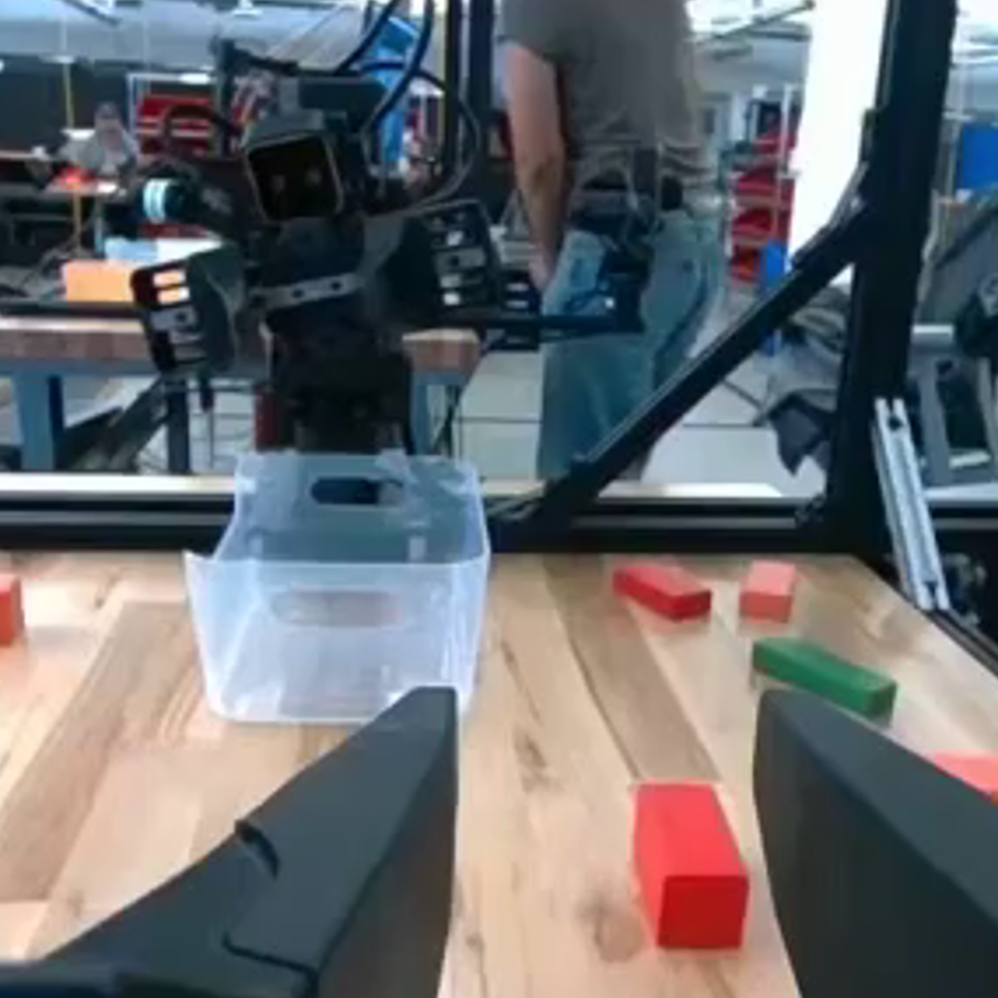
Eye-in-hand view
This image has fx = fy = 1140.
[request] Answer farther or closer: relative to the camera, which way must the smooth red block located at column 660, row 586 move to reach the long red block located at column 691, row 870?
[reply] closer
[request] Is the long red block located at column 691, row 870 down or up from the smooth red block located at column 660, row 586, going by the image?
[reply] down
